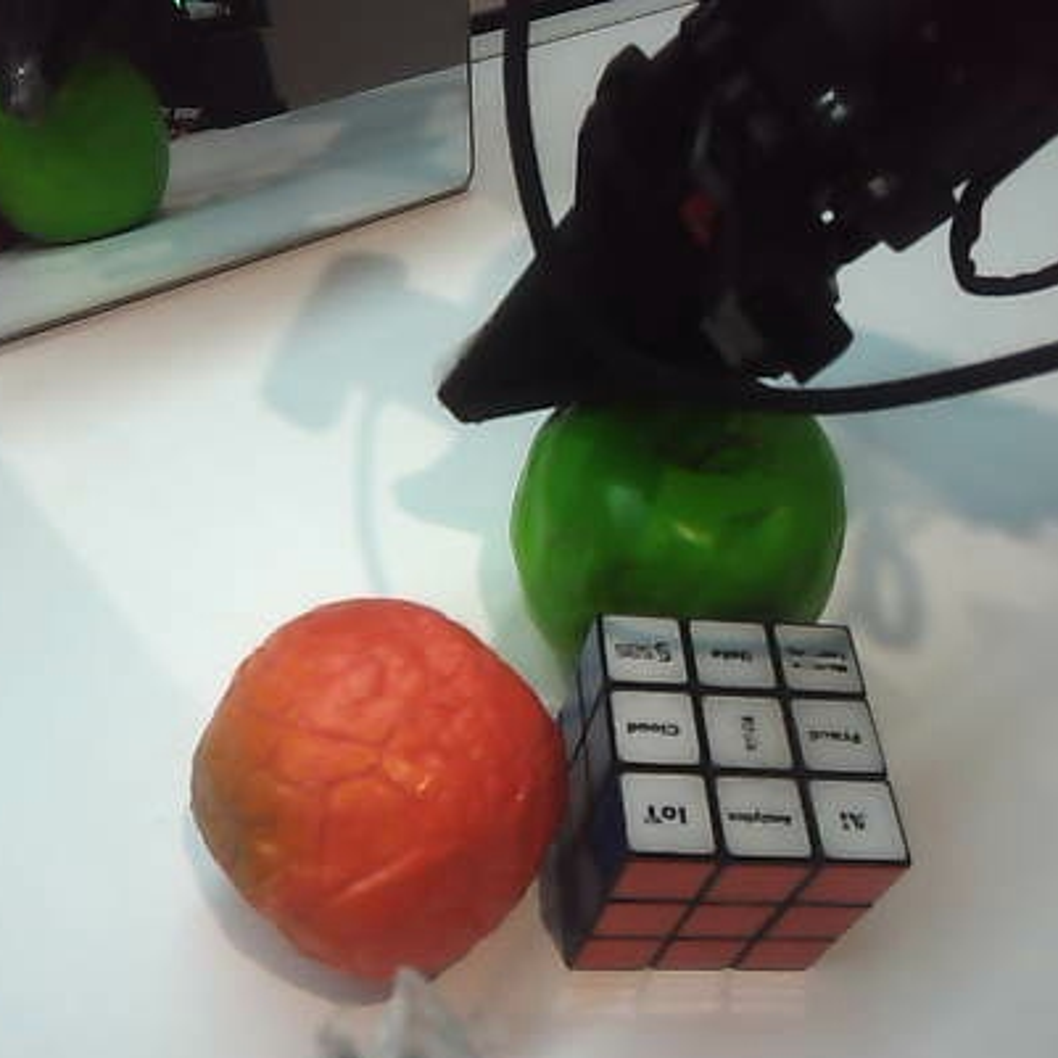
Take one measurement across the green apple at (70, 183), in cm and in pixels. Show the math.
Actual span: about 4.1 cm
Endpoints: (57, 88), (78, 239)
Span in the image = sqrt((78 - 57)^2 + (239 - 88)^2) = 152 px
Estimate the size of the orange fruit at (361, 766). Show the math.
Actual span: about 6.9 cm
Endpoints: (251, 656), (506, 911)
Span in the image = sqrt((506 - 251)^2 + (911 - 656)^2) = 361 px
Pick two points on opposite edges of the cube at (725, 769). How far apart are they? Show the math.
Actual span: about 7.6 cm
Endpoints: (725, 621), (725, 966)
Span in the image = 966 - 621 = 345 px
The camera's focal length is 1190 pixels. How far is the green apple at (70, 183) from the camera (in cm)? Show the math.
Depth = focal length * actual span / span in the image = 1190 * 4.1 / 152 = 32.1 cm
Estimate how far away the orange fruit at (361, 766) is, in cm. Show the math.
Depth = focal length * actual span / span in the image = 1190 * 6.9 / 361 = 22.7 cm
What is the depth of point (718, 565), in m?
0.258
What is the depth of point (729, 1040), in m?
0.263
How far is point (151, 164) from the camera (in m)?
0.347
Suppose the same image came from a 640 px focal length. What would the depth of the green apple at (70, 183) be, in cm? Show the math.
Depth = focal length * actual span / span in the image = 640 * 4.1 / 152 = 17.3 cm
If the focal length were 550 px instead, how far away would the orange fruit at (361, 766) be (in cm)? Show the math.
Depth = focal length * actual span / span in the image = 550 * 6.9 / 361 = 10.5 cm
